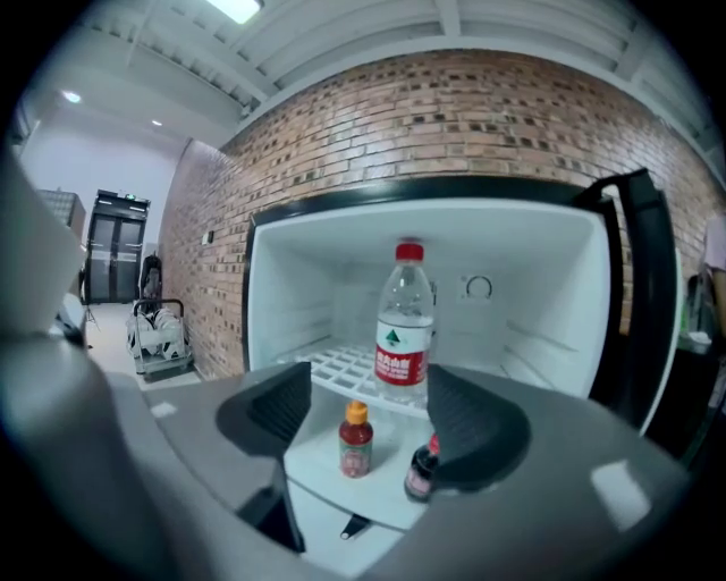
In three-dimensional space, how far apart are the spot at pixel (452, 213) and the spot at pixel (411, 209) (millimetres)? 33
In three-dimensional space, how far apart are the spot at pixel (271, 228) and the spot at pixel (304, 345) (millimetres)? 214
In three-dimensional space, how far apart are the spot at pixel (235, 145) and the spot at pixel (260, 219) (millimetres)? 1793
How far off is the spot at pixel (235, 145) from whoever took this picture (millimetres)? 1077
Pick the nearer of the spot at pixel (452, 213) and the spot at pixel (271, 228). spot at pixel (452, 213)
